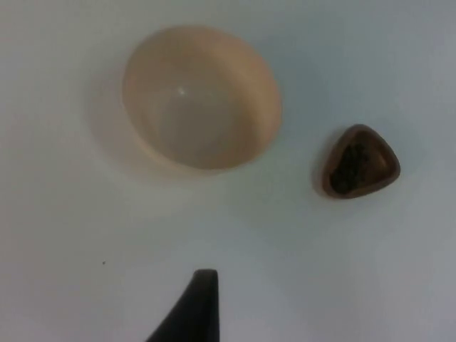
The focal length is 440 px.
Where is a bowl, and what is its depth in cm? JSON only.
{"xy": [201, 97], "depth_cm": 46.8}
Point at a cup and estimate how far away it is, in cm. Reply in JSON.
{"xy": [360, 161], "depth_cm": 47.7}
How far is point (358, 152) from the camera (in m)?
0.479
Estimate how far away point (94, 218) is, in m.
0.393
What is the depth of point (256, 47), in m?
0.512
